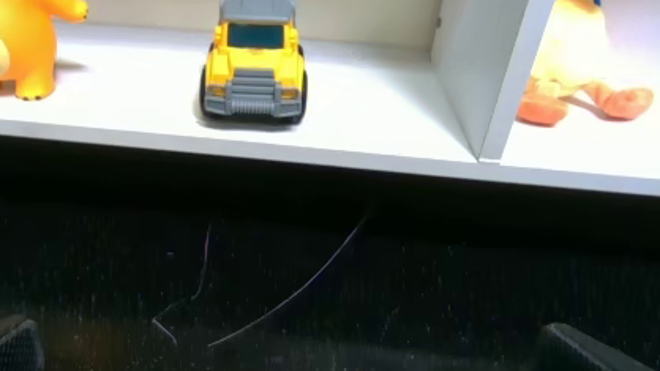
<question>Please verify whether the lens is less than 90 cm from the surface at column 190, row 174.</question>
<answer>yes</answer>
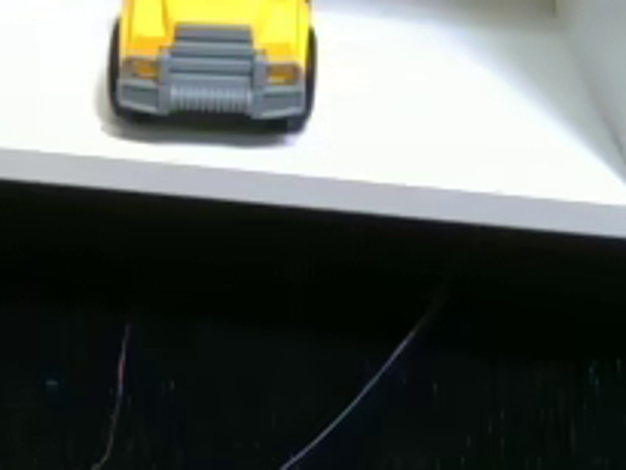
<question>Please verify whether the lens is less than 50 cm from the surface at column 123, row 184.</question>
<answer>yes</answer>
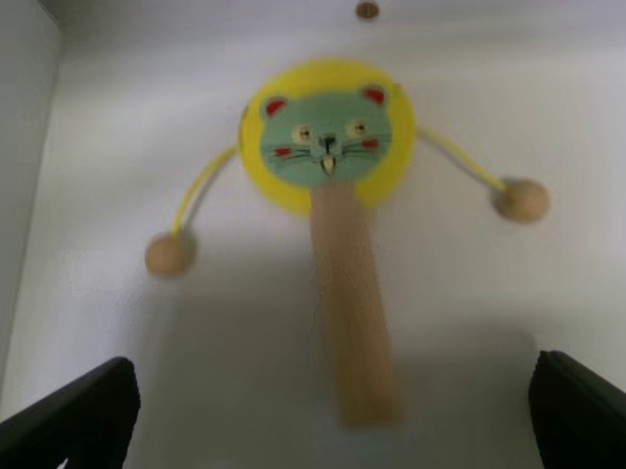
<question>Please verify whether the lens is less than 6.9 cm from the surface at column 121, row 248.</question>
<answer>no</answer>
